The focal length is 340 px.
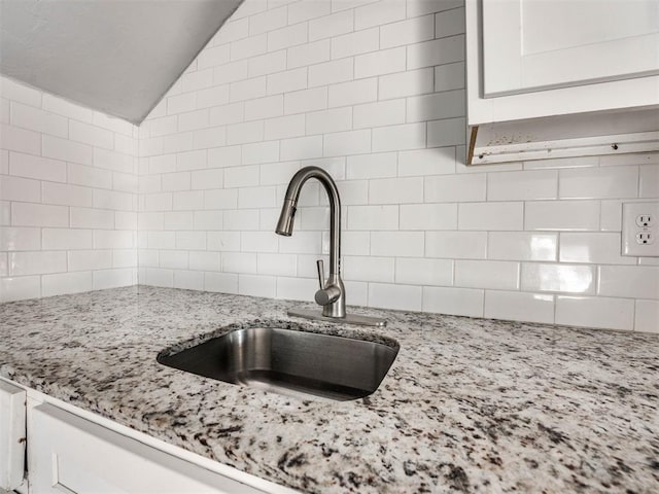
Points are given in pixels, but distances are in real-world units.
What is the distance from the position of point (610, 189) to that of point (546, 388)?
63 centimetres

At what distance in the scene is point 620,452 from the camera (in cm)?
36

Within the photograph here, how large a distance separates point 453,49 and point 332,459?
109 centimetres

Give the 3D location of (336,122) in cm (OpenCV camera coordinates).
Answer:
(2, -42, 116)

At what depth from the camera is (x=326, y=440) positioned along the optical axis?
382 mm

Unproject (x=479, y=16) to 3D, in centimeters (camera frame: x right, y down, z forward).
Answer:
(30, -45, 67)

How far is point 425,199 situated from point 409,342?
18.5 inches

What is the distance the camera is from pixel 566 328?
0.87m

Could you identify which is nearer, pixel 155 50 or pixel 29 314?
pixel 29 314

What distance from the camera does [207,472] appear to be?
42cm

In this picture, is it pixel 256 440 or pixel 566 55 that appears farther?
pixel 566 55

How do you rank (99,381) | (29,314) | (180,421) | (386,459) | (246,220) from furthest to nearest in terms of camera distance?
(246,220), (29,314), (99,381), (180,421), (386,459)

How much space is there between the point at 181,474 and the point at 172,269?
3.90ft

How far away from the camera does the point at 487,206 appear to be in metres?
0.97

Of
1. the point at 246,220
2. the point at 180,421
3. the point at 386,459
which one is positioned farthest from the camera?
the point at 246,220

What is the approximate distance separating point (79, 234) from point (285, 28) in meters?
1.13

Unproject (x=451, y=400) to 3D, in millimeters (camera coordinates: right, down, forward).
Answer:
(172, 217, 476)

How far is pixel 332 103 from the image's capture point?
45.7 inches

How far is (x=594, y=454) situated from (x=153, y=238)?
63.7 inches

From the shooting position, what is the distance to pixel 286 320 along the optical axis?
971mm

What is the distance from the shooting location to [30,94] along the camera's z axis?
1.19 m

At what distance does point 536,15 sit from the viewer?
614 mm

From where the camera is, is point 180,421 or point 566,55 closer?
point 180,421
